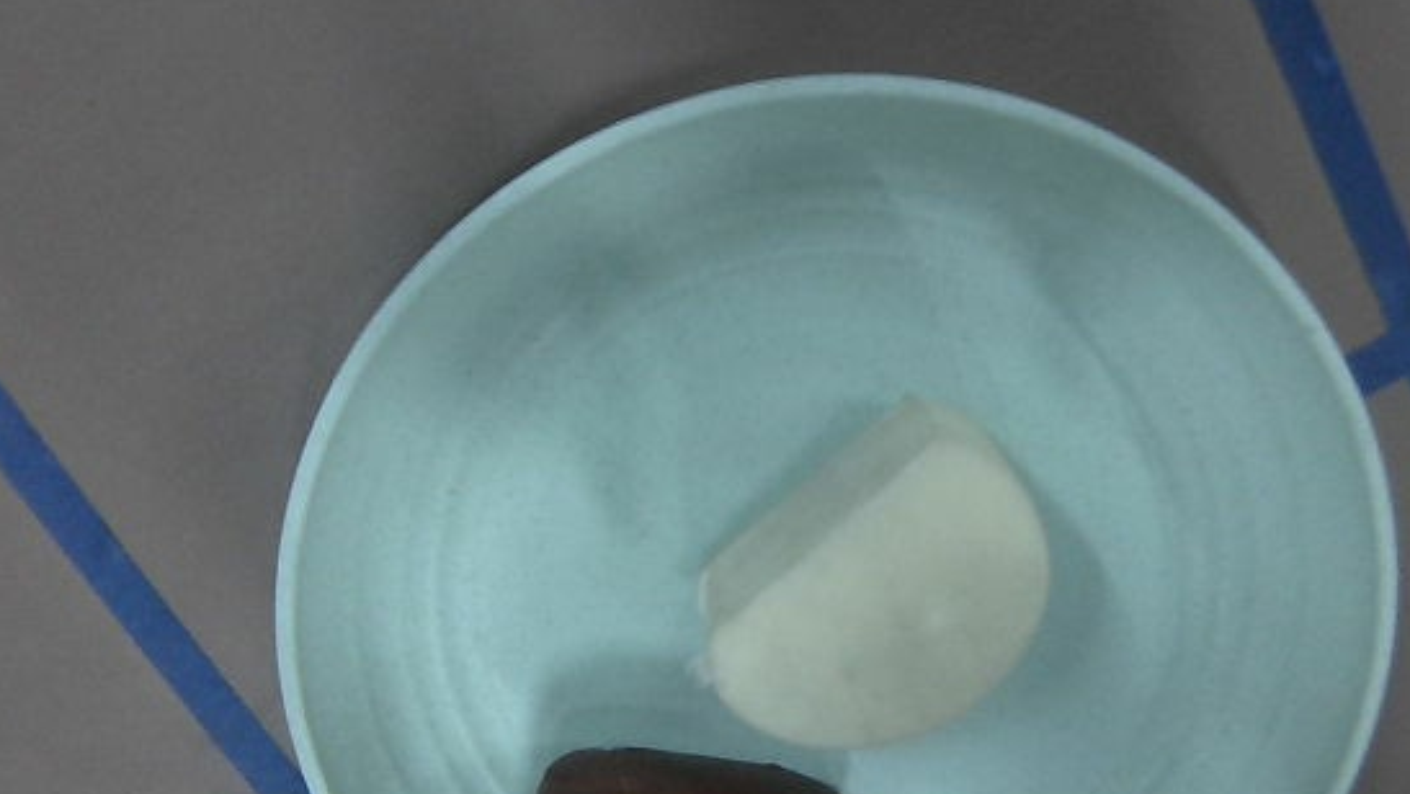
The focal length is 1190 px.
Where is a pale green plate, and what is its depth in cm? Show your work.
Position in the image: (637, 344)
Edge pixels: (339, 382), (1370, 728)
Span in pixels = sqrt((1370 - 339)^2 + (728 - 382)^2) = 1088 px
Physical span ≈ 19.4 cm
Depth = focal length * physical span / span in pixels = 1190 * 19.4 / 1088 = 21.2 cm
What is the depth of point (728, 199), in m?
0.21
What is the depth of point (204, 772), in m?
0.24
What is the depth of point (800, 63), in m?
0.21
